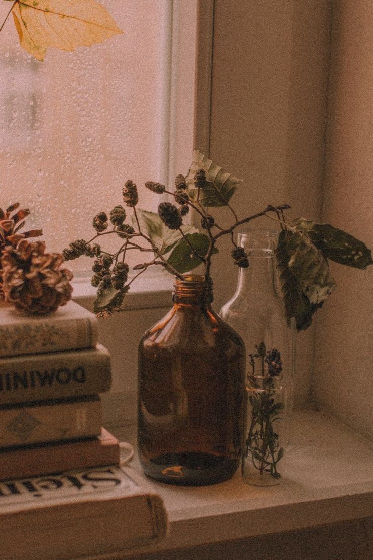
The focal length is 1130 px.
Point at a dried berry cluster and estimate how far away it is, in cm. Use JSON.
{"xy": [134, 235], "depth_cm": 95.8}
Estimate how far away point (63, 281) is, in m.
0.89
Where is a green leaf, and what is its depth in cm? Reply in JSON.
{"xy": [292, 289], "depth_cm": 99.4}
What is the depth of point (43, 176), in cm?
108.4
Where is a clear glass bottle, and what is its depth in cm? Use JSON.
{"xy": [263, 316], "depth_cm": 103.0}
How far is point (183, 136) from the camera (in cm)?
108.7
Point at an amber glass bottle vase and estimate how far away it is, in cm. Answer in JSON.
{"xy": [190, 392], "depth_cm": 97.3}
